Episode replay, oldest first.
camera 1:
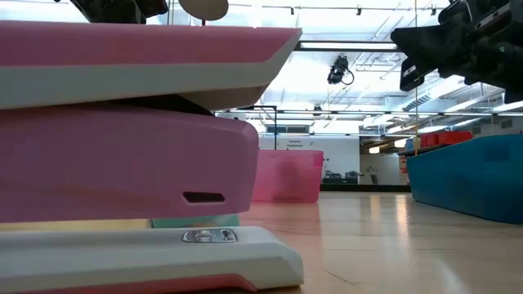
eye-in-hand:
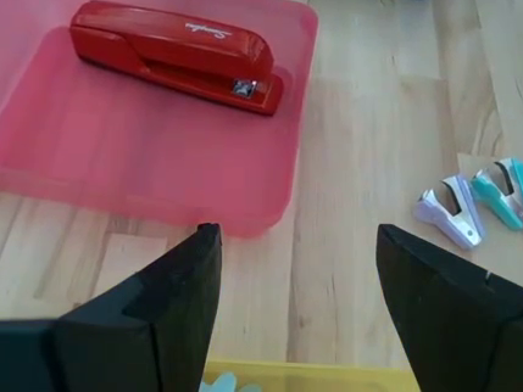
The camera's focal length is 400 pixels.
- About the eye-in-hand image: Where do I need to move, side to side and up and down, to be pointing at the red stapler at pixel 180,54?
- Left 7.8 centimetres, then up 4.0 centimetres
